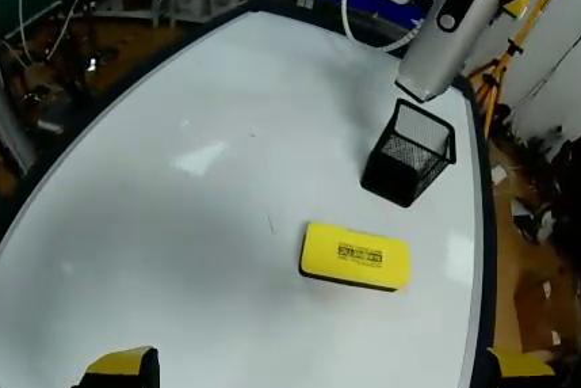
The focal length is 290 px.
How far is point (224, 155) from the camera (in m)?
0.322
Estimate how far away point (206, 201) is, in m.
0.288
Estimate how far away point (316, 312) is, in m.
0.262
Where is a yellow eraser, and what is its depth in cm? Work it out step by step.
Pixel: (337, 254)
Opposite edges: (304, 247), (410, 269)
Size in pixels = sqrt((410 - 304)**2 + (269 - 247)**2) = 108 px
Real size ~ 10.9 cm
Distance = focal length * real size / size in pixels = 290 * 10.9 / 108 = 29.3 cm
